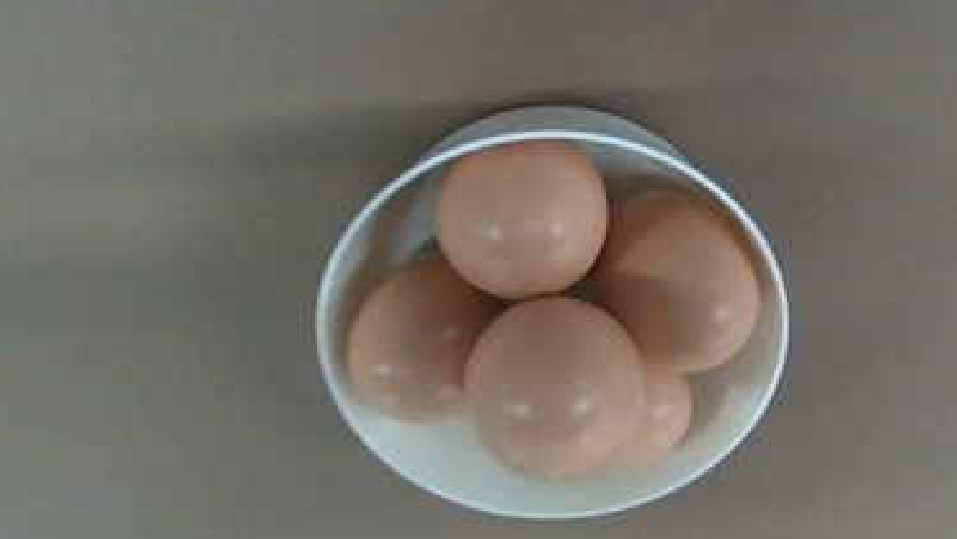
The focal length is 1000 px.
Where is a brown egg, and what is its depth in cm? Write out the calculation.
Pixel: (522, 205)
Edge pixels: (437, 234), (605, 206)
Size in pixels = sqrt((605 - 437)^2 + (234 - 206)^2) = 170 px
Actual size: about 4.0 cm
Depth = focal length * actual size / size in pixels = 1000 * 4.0 / 170 = 23.5 cm
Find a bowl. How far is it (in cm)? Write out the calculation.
Pixel: (442, 457)
Edge pixels: (402, 173), (701, 473)
Size in pixels = sqrt((701 - 402)^2 + (473 - 173)^2) = 424 px
Actual size: about 11.4 cm
Depth = focal length * actual size / size in pixels = 1000 * 11.4 / 424 = 26.9 cm
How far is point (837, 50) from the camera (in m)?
0.27
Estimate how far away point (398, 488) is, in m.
0.33
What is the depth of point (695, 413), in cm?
27.5
